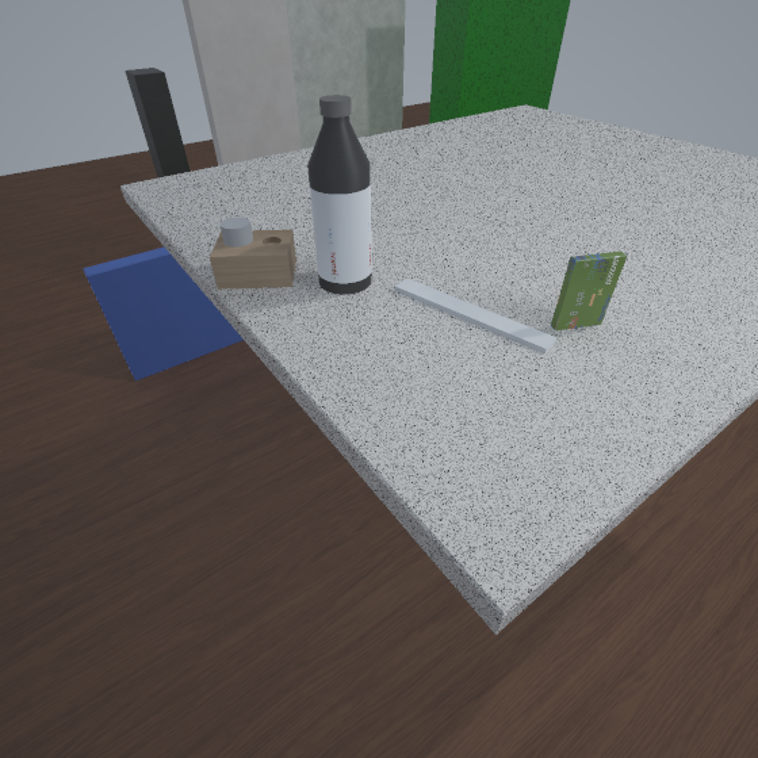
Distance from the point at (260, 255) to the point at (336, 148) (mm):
148
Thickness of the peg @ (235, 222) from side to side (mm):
34
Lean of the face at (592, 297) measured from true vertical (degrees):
0
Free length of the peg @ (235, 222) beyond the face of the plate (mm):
22
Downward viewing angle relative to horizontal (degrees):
41
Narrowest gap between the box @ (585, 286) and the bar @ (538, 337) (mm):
18
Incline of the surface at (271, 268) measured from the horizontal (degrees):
90
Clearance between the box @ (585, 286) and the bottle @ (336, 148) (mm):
211
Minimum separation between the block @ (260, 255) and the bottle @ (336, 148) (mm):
31
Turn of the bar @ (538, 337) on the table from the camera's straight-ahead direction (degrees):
50
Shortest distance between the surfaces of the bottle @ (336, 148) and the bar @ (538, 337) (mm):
32
